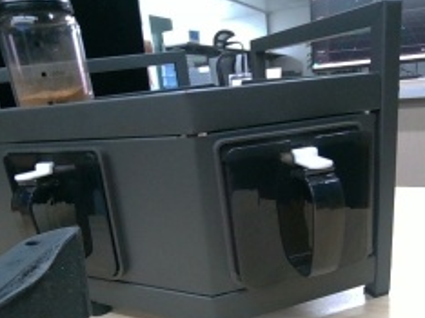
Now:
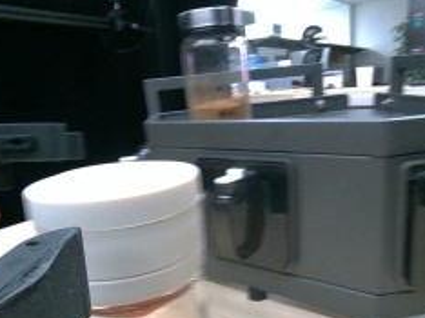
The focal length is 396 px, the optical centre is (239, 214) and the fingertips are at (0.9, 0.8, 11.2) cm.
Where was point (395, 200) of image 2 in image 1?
[212, 185]
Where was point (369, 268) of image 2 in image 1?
[200, 265]
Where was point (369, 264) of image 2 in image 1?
[199, 259]
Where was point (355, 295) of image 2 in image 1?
[191, 299]
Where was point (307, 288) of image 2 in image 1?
[142, 295]
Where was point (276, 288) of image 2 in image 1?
[112, 298]
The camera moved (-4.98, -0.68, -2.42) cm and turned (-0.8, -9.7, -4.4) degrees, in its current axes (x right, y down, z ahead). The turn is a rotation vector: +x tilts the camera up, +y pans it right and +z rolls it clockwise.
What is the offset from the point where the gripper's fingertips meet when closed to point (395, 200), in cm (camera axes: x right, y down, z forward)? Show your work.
In image 1: (212, 185)
Lens distortion: small
Corrected for the turn = (212, 185) rotated by (0.8, 9.7, 4.4) degrees = (282, 180)
Disparity in x = 282 - 395 = -113 px
Pixels from centre = 282 - 239 = 43 px
Depth = (focal length · move right - pixels from centre · move ahead) / disparity = (396 · (-4.98) - 43 · (-2.42)) / (-113) = (-1972.08 - (-104.06)) / (-113) = -1868.02 / (-113) = 16.5 cm
Right of the camera = (x - centre x) · depth / focal length = (395 - 239) · 16.5 / 396 = 6.5 cm
Down from the camera = (y - centre y) · depth / focal length = (200 - 214) · 16.5 / 396 = -0.6 cm
From the fingertips = (right, down, depth) - fingertips = (6.5, -0.6, 16.5) - (0.9, 0.8, 11.2) = (5.6, -1.4, 5.3) cm
Between the fingers? no
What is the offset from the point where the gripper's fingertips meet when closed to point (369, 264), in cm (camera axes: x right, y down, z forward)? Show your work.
In image 1: (199, 259)
Lens distortion: small
Corrected for the turn = (199, 259) rotated by (0.8, 9.7, 4.4) degrees = (263, 253)
Disparity in x = 263 - 369 = -106 px
Pixels from centre = 263 - 239 = 24 px
Depth = (focal length · move right - pixels from centre · move ahead) / disparity = (396 · (-4.98) - 24 · (-2.42)) / (-106) = (-1972.08 - (-58.08)) / (-106) = -1914 / (-106) = 18.1 cm
Right of the camera = (x - centre x) · depth / focal length = (369 - 239) · 18.1 / 396 = 5.9 cm
Down from the camera = (y - centre y) · depth / focal length = (264 - 214) · 18.1 / 396 = 2.3 cm
From the fingertips = (right, down, depth) - fingertips = (5.9, 2.3, 18.1) - (0.9, 0.8, 11.2) = (5.0, 1.5, 6.9) cm
Between the fingers? no
